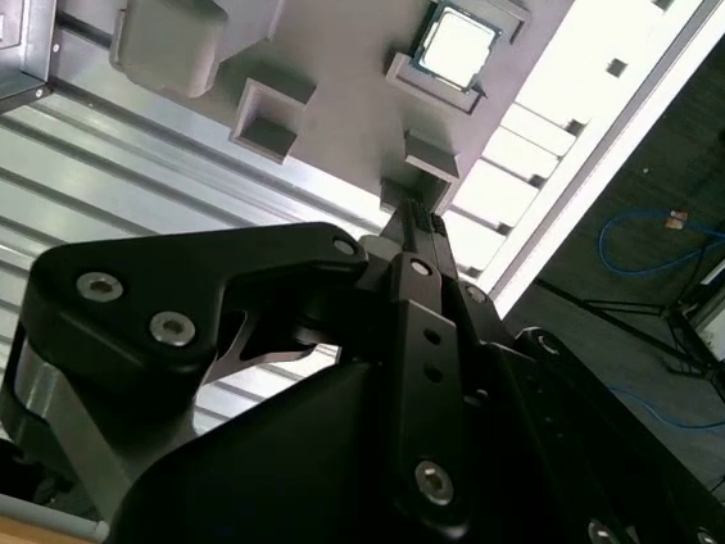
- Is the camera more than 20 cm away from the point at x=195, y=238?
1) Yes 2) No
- 2
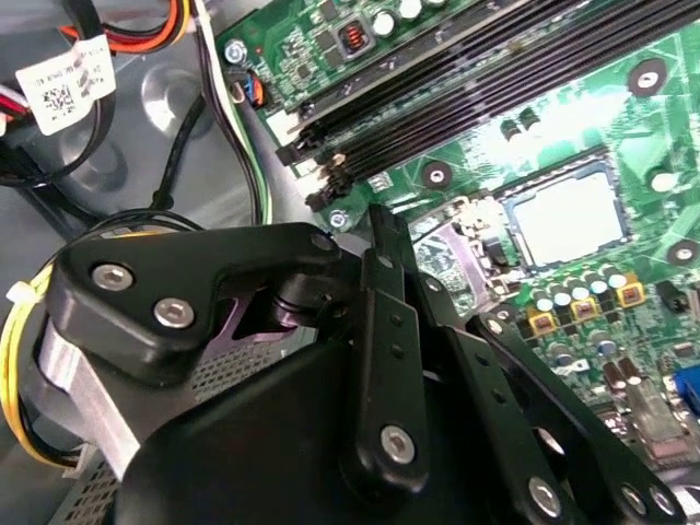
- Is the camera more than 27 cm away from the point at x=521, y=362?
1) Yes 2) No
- 2
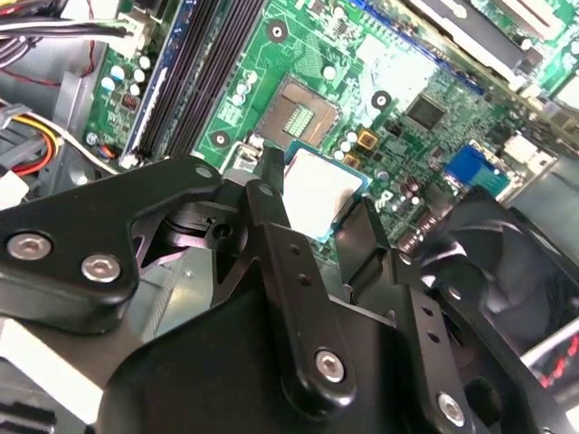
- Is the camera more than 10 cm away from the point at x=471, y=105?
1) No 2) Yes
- 2
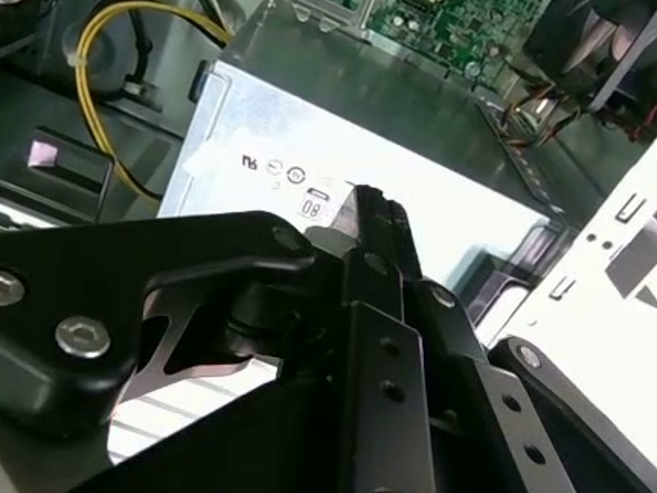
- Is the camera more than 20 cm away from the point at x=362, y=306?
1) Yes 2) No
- 2
